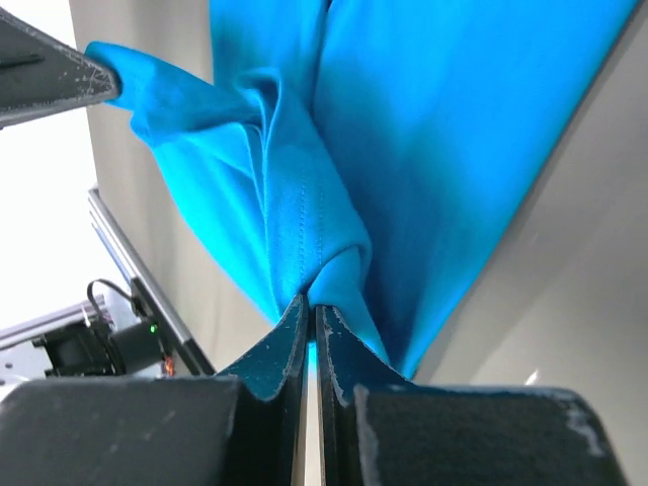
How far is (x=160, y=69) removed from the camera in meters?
0.203

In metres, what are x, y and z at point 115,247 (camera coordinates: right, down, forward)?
(-0.333, 0.002, 0.631)

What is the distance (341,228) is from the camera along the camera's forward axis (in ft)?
0.520

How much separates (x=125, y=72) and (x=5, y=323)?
0.759 metres

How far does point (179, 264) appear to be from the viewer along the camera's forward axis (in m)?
0.437

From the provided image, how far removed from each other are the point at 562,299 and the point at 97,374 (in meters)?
0.518

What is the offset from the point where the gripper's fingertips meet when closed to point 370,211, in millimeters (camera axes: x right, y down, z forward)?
(25, -37, 38)

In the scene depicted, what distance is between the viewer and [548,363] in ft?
0.497

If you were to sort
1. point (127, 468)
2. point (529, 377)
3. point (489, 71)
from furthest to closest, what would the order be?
point (529, 377), point (489, 71), point (127, 468)

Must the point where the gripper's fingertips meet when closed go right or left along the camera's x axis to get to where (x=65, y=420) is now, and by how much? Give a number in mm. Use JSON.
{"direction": "left", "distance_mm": 17}

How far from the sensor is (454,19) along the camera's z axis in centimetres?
13.6

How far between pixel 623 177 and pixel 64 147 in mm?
711

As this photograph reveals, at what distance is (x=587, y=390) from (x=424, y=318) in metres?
0.066

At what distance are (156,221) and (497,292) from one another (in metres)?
0.397

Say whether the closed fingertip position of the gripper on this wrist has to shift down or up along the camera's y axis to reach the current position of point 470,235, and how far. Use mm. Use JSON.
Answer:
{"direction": "up", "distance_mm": 24}

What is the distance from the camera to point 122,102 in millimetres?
217

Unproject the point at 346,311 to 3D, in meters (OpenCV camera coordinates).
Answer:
(0.008, 0.023, 0.141)

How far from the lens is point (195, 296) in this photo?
16.87 inches

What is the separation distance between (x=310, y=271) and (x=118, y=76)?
0.515 feet

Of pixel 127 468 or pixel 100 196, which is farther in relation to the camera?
pixel 100 196

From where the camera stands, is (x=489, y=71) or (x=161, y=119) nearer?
(x=489, y=71)

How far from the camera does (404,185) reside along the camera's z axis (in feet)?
0.561

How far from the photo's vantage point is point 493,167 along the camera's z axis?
14.2 cm

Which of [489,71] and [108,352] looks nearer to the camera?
[489,71]

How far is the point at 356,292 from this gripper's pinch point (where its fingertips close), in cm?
1.6

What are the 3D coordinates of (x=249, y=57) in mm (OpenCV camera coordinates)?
(-41, -104, 217)

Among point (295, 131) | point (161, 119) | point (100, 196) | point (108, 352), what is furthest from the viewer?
point (100, 196)
